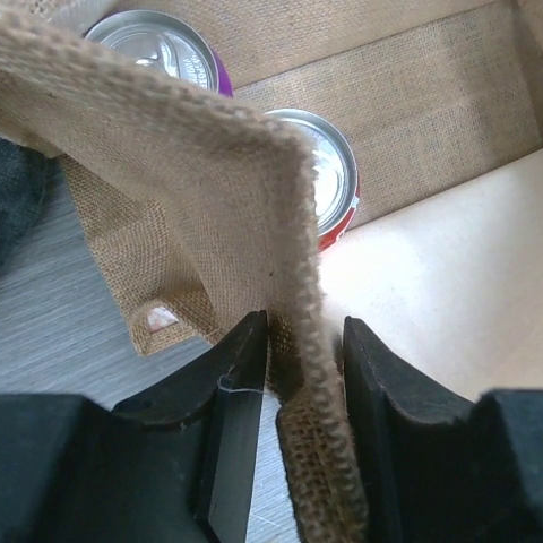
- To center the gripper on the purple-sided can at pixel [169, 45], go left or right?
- left
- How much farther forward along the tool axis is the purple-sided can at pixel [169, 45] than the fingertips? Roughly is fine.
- 0.10 m
